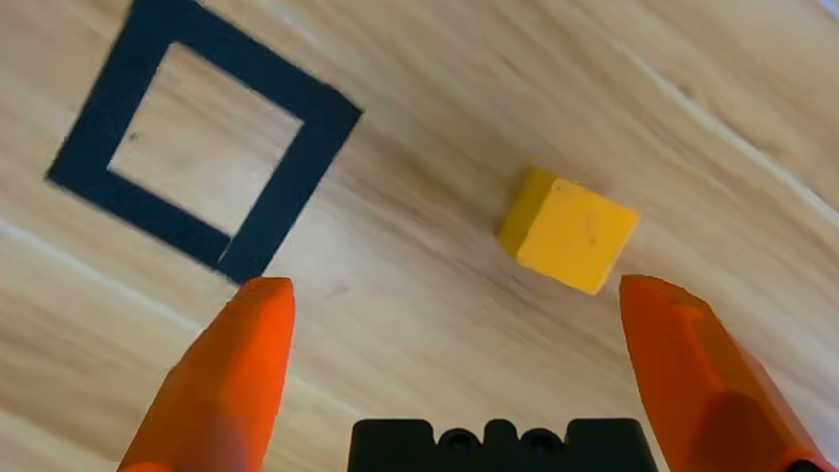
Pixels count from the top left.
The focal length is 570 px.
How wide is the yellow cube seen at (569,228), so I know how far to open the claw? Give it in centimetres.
Roughly 5.3 centimetres.
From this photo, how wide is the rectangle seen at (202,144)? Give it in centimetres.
Around 10.1 centimetres, I'd say.
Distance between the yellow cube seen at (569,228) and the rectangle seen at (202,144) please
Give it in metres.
It's about 0.164 metres.
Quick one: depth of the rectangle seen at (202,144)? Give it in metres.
Close to 0.251 metres.
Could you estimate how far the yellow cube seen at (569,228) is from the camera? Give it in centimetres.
About 23.4 centimetres.
